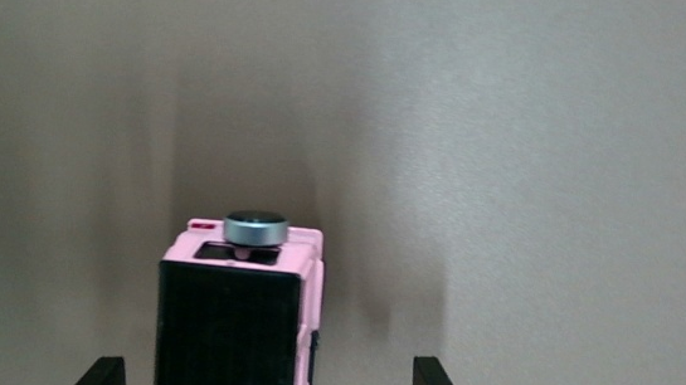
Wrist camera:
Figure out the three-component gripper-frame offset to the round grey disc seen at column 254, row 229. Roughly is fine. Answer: About 0 cm left, 5 cm up and 2 cm back.
